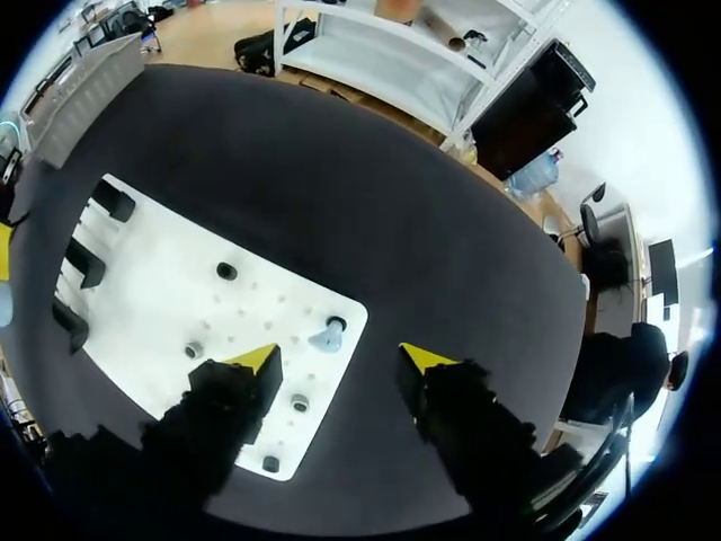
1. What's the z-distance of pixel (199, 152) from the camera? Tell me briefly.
Close to 168 mm.
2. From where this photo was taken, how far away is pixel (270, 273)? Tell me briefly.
Its depth is about 156 mm.
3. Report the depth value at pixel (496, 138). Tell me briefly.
Pixel (496, 138) sits about 1014 mm away.
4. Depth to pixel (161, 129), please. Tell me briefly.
Depth: 164 mm.
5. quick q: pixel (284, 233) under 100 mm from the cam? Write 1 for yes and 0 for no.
0
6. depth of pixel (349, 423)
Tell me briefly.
149 mm, roughly.
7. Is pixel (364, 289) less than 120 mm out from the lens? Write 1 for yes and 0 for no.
0
